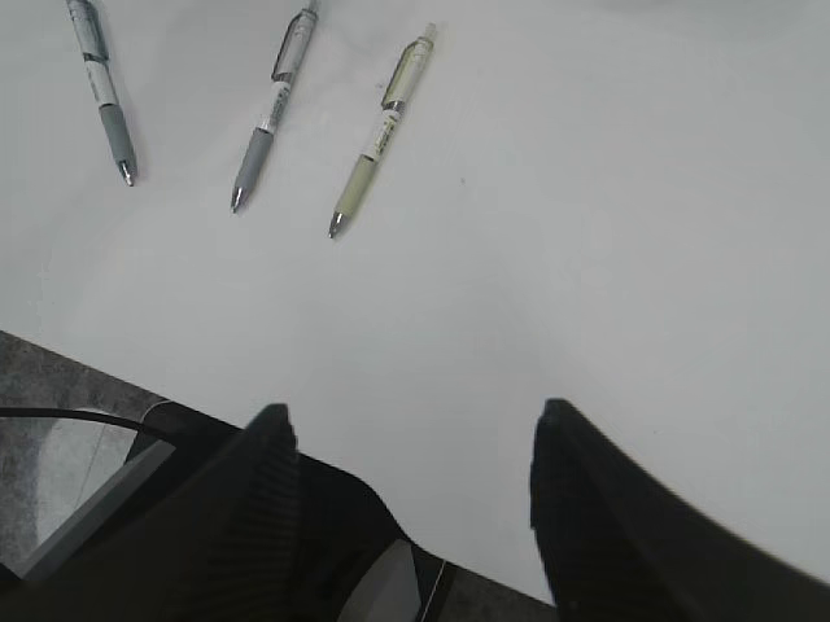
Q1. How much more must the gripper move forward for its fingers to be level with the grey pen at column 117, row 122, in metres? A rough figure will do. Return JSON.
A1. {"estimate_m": 0.33}

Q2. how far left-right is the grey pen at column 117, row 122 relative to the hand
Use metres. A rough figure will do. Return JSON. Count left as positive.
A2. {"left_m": 0.18}

